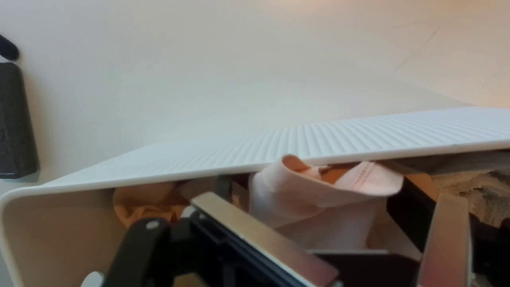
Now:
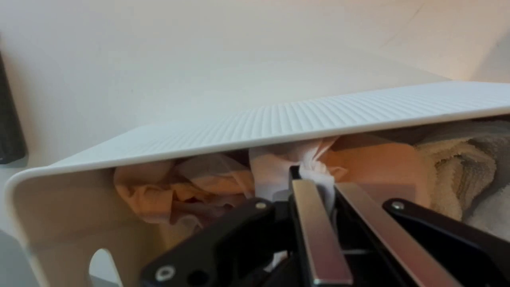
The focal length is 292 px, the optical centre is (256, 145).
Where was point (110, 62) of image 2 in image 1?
[120, 82]
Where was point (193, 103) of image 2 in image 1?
[199, 123]
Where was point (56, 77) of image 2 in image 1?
[70, 96]
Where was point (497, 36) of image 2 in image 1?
out of view
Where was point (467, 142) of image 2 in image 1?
[489, 174]
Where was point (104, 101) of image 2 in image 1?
[114, 120]
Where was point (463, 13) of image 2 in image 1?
[484, 35]
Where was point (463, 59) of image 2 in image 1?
[486, 83]
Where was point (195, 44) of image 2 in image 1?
[203, 65]
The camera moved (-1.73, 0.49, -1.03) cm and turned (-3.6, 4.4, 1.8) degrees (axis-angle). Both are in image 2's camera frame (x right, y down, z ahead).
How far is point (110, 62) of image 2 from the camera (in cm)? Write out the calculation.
Match in image 1: (120, 82)
Lens distortion: small
Corrected for the turn = (120, 82) rotated by (3.6, -4.4, -1.8) degrees = (87, 64)
Parallax in x = 87 - 110 = -23 px
Pixels from centre = 87 - 256 = -169 px
Depth = (focal length * move right - pixels from centre * move ahead) / parallax = (292 * (-1.73) - (-169) * (-1.03)) / (-23) = (-505.16 - 174.07) / (-23) = -679.23 / (-23) = 29.5 cm
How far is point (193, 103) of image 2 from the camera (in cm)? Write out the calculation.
Match in image 1: (199, 123)
Lens distortion: small
Corrected for the turn = (199, 123) rotated by (3.6, -4.4, -1.8) degrees = (174, 106)
Parallax in x = 174 - 193 = -19 px
Pixels from centre = 174 - 256 = -82 px
Depth = (focal length * move right - pixels from centre * move ahead) / parallax = (292 * (-1.73) - (-82) * (-1.03)) / (-19) = (-505.16 - 84.46) / (-19) = -589.62 / (-19) = 31.0 cm
